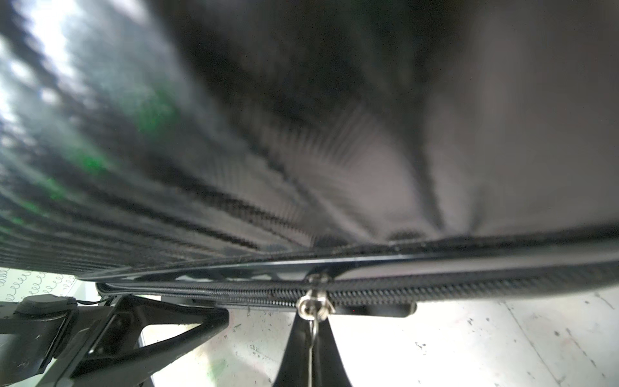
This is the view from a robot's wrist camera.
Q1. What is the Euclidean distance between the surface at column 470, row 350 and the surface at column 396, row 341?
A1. 5 cm

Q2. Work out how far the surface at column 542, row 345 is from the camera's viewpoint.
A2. 13 cm

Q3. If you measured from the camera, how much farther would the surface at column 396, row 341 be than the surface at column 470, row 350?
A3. 2 cm

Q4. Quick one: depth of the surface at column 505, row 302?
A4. 14 cm

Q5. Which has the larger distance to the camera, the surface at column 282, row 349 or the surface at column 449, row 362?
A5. The surface at column 282, row 349

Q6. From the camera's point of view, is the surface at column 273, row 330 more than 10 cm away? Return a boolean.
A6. True

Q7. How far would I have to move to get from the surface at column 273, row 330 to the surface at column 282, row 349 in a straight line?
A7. 2 cm

